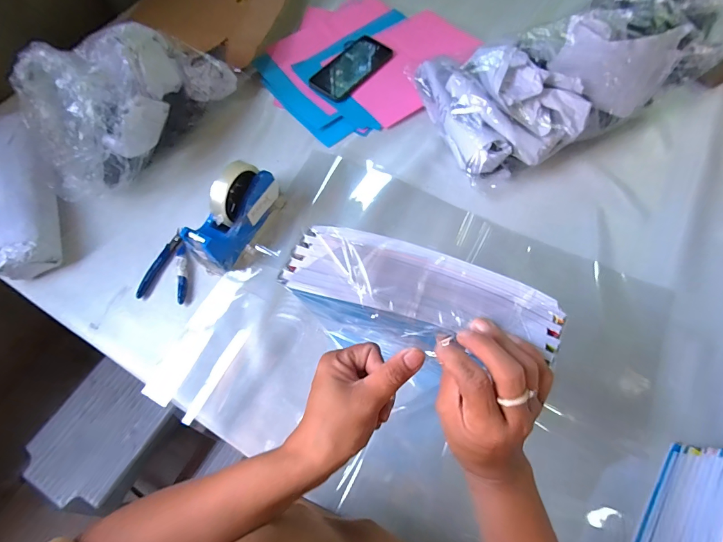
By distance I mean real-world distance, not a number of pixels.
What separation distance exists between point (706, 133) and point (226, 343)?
889 millimetres

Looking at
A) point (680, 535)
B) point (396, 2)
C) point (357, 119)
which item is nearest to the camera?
point (680, 535)

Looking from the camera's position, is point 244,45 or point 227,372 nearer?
point 227,372

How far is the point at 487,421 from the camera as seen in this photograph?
0.224 m

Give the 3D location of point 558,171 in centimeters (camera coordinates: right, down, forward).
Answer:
(33.7, -17.0, 61.8)

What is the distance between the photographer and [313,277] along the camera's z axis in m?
0.280

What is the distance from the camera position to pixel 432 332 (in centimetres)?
26.8

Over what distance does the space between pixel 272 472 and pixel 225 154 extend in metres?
0.538

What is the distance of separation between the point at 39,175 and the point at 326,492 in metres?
0.634

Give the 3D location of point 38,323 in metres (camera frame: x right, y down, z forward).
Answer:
(-0.971, 0.158, 1.089)

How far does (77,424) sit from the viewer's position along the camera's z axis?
0.848 m

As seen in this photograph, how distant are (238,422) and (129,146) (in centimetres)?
42.8

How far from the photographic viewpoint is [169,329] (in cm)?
51.4

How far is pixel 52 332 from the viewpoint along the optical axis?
1141mm

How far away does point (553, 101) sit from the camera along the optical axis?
0.555 metres

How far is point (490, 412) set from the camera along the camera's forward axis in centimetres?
22.3

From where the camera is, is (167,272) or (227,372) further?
(167,272)

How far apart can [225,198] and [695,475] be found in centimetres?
64.4

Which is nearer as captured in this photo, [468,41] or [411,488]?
[411,488]

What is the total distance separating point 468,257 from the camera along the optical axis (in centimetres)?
57.2

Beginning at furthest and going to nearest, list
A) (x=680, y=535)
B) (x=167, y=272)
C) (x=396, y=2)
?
(x=396, y=2) → (x=167, y=272) → (x=680, y=535)

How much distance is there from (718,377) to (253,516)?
0.603 m

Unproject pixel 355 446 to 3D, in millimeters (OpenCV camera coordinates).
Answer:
(-4, 126, 260)
